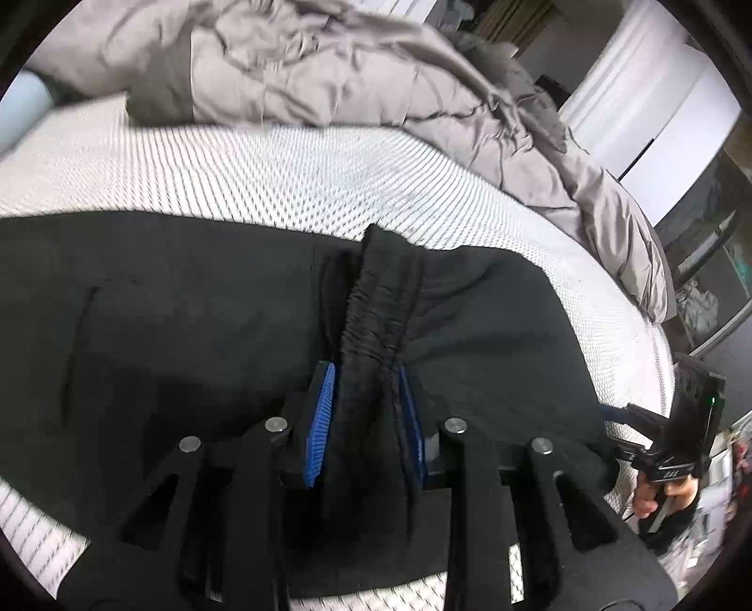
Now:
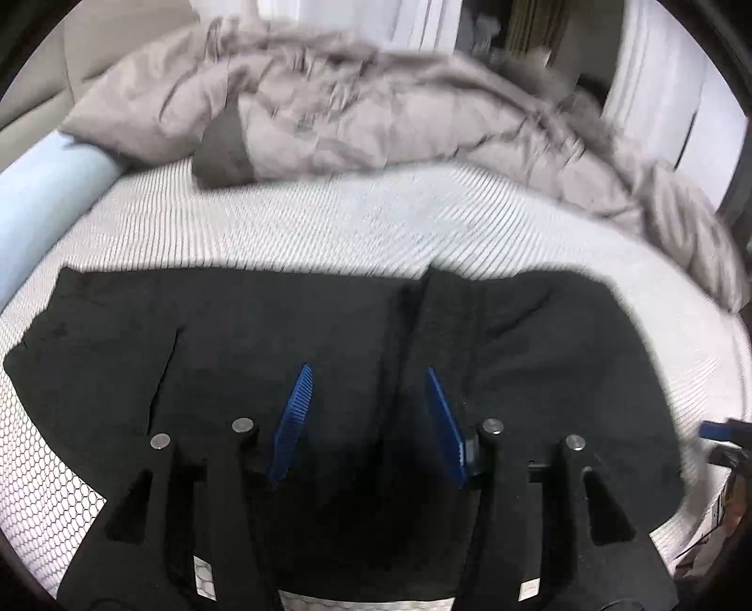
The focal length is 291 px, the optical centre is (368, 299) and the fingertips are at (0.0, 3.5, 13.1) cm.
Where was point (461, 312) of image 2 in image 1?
[399, 279]
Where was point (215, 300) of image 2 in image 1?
[137, 252]
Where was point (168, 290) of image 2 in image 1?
[86, 239]
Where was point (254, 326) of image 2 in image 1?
[180, 283]
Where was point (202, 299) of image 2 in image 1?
[122, 250]
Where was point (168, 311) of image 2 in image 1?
[85, 264]
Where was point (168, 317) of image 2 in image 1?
[84, 271]
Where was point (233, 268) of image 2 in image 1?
[159, 213]
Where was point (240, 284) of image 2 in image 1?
[167, 233]
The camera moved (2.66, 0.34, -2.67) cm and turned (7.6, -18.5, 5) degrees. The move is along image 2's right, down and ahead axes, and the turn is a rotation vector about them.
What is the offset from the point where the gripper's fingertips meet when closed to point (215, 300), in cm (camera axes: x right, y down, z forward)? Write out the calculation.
Match in image 1: (137, 252)
Lens distortion: too large to triangulate
Depth: about 24.7 cm
Right of the camera: about -14.4 cm
Down from the camera: about 0.1 cm
From the fingertips = (right, down, depth) - fingertips = (-14.4, 0.1, 24.7) - (0.0, 3.5, 13.1) = (-14.4, -3.4, 11.6) cm
If I closed now, would that point be between the fingertips? no
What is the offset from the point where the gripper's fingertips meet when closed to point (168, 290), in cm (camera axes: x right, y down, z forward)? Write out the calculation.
Match in image 1: (86, 239)
Lens distortion: too large to triangulate
Depth: about 24.9 cm
Right of the camera: about -20.7 cm
Down from the camera: about -0.9 cm
From the fingertips = (right, down, depth) - fingertips = (-20.7, -0.9, 24.9) - (0.0, 3.5, 13.1) = (-20.7, -4.4, 11.8) cm
If I closed now, would that point be between the fingertips? no
